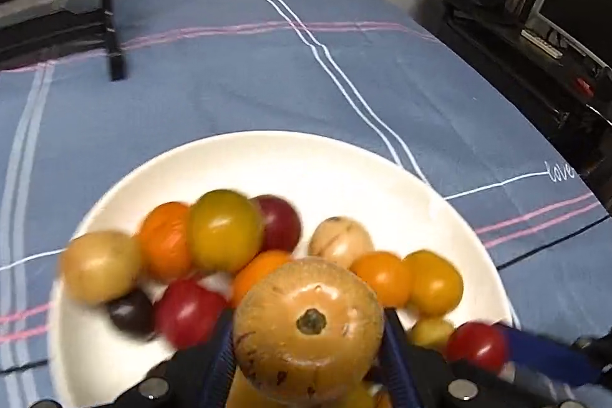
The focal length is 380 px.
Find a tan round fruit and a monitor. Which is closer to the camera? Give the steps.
Tan round fruit: at (308, 327), depth ≈ 9.9 cm
Monitor: at (599, 17), depth ≈ 89.9 cm
Depths: 9.9 < 89.9
Closer: tan round fruit
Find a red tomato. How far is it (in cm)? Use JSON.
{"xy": [481, 344], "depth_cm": 14.0}
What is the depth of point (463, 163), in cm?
32.3
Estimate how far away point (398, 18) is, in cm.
51.3
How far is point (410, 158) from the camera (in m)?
0.316
